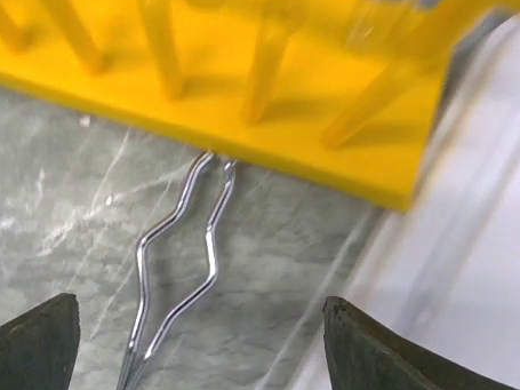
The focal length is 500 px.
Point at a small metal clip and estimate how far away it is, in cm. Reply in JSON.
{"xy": [133, 365], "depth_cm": 21.6}
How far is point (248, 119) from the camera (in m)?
0.189
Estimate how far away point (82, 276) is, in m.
0.215
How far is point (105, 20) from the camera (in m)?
0.192
